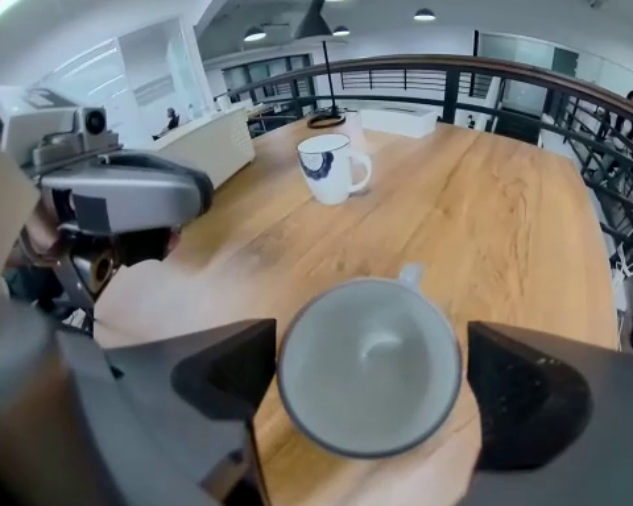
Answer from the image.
Estimate how far from the lens pixel (513, 311) is. Measure in inches. Just the number. Answer: 5.2
How far into the scene is pixel (268, 289), counting from the camera (inches)? Just the number. Answer: 9.4
i need the depth for pixel (541, 293)
Measure in inches. Just the number. Answer: 5.0
Can you tell how far pixel (294, 369) is from the camera (inches)? Just the number. Answer: 3.0
Identify whichever of pixel (413, 189) and pixel (417, 112) lies farther from the camera. Answer: pixel (417, 112)
distance camera pixel (446, 139)
Measure in inches. Just the number. Answer: 15.2
